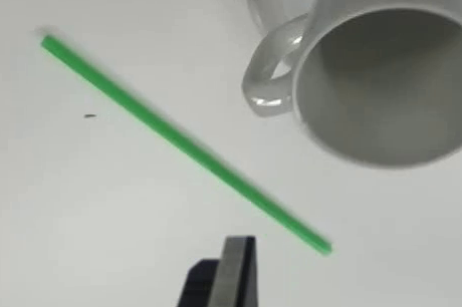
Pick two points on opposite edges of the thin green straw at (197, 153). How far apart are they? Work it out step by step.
Actual size ≈ 25.1 cm
Endpoints: (43, 38), (330, 252)
Size in pixels = √((330 − 43)² + (252 − 38)²) = 358 px
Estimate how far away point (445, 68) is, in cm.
33.2
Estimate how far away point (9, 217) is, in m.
0.512
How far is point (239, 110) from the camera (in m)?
0.440
